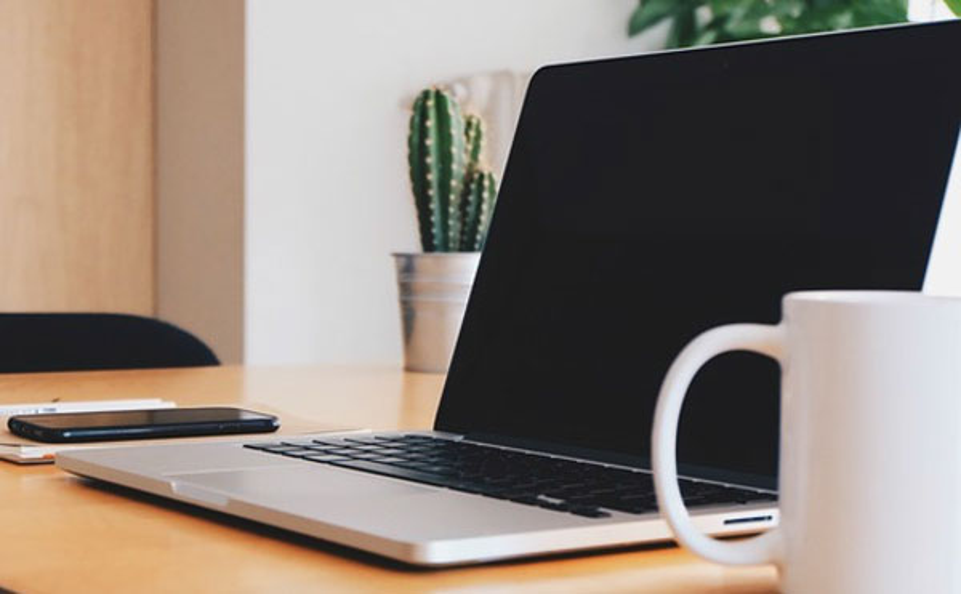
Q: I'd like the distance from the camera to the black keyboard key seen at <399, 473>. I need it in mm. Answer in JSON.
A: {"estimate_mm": 984}
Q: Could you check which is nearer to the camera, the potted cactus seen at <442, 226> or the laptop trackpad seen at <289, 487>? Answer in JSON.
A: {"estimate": "laptop trackpad"}
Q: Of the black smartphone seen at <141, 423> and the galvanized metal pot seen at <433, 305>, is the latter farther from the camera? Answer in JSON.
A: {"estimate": true}
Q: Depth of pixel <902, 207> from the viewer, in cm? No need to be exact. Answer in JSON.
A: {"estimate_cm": 99}
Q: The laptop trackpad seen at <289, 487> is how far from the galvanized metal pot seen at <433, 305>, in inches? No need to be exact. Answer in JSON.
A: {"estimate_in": 36}
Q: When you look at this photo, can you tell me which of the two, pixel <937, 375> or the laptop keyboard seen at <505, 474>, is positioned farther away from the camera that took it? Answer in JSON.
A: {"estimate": "laptop keyboard seen at <505, 474>"}
